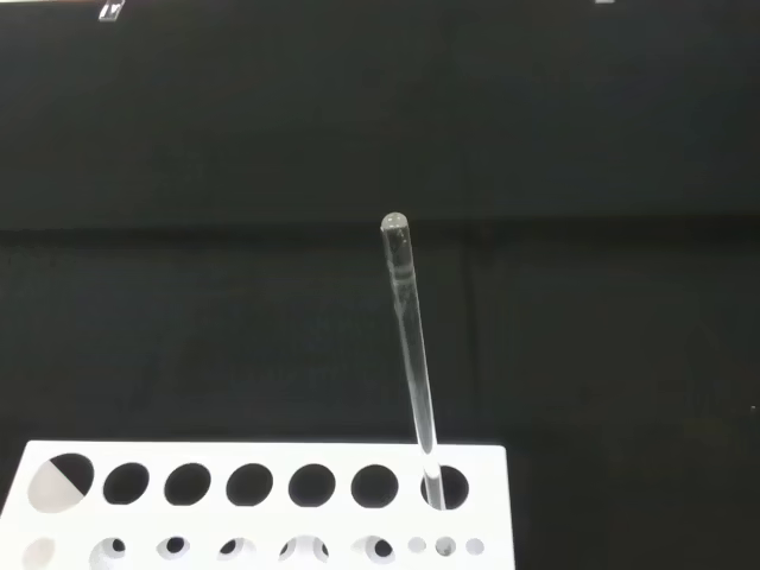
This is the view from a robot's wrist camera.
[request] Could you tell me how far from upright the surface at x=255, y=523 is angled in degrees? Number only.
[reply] 89
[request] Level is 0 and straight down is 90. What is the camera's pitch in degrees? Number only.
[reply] 51
